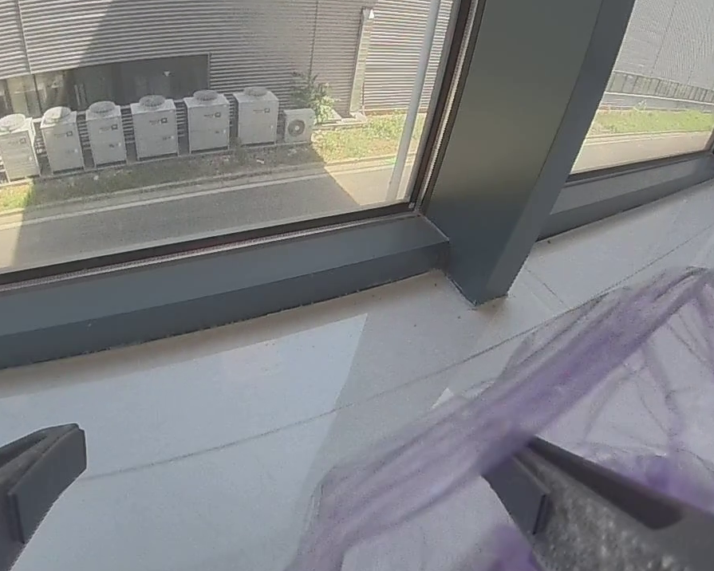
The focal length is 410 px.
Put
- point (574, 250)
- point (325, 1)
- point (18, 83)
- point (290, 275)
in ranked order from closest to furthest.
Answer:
point (18, 83) < point (325, 1) < point (290, 275) < point (574, 250)

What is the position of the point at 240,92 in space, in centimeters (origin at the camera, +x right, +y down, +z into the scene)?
(-11.4, -19.7, 38.1)

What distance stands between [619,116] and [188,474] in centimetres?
98.8

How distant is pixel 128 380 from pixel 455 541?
1.103 feet

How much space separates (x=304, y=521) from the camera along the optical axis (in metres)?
0.328

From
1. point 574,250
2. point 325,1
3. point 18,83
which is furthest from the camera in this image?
point 574,250

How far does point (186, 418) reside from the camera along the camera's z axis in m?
0.361

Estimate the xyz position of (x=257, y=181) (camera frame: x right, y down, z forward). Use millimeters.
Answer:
(-113, -120, 461)

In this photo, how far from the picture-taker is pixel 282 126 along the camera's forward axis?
0.432 metres

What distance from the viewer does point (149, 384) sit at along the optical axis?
1.221 ft

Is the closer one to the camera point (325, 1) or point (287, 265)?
point (325, 1)

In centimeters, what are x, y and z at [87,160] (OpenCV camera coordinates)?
(-26.6, -12.2, 34.3)

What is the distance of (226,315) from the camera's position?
0.440m

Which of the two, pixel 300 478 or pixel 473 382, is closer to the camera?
pixel 300 478

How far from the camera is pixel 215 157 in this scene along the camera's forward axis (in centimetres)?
41.5

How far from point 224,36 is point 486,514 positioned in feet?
1.656

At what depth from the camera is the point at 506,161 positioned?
431 mm

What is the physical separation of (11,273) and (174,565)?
1.108 ft

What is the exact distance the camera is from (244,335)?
0.445m

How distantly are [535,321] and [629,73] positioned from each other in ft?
1.880

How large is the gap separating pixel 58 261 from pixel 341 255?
1.082 ft

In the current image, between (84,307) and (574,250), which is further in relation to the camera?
(574,250)

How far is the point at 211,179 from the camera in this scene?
1.408 feet
